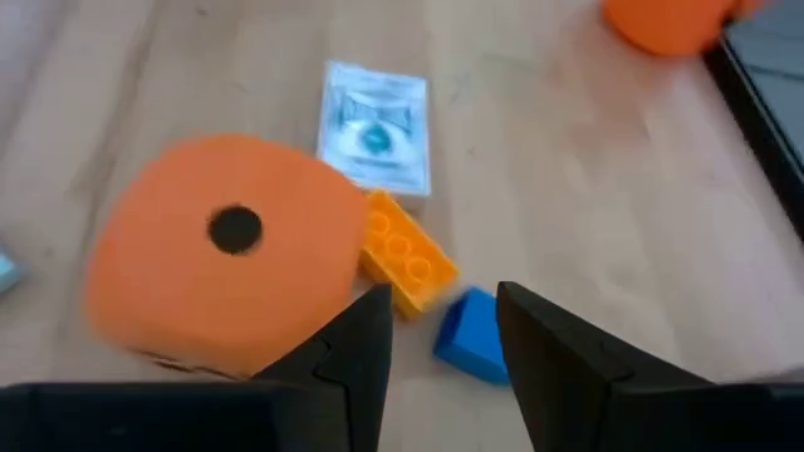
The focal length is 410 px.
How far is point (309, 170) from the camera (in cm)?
15.3
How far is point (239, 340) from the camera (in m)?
0.118
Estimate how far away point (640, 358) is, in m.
0.064
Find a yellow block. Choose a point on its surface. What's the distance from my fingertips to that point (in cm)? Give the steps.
Where the fingertips would meet: pixel (443, 298), depth ≈ 10.9 cm
Yellow block: pixel (406, 261), depth ≈ 20.6 cm
Ahead = object depth - fingertip depth = 20.6 - 10.9 = 9.7 cm
Right of the fingertips ≈ -0.9 cm
Down from the fingertips ≈ -0.2 cm
Distance = √(ahead² + right² + down²) = √(9.7² + (-0.9)² + (-0.2)²) = 9.7 cm
